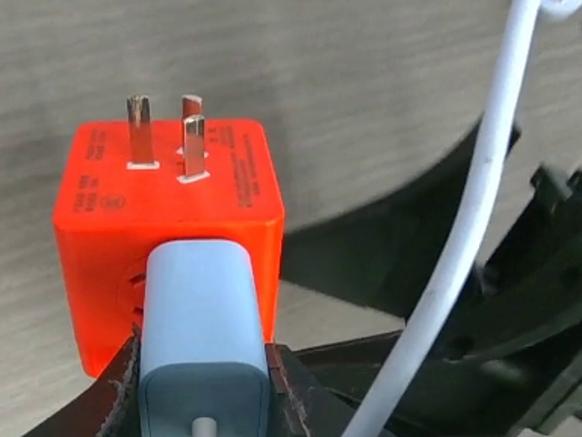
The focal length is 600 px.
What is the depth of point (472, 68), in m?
0.38
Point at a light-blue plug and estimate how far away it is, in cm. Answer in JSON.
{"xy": [204, 363], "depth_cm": 11.6}
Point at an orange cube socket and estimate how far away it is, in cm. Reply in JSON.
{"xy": [170, 220], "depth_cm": 14.7}
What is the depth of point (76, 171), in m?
0.16
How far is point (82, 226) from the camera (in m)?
0.15
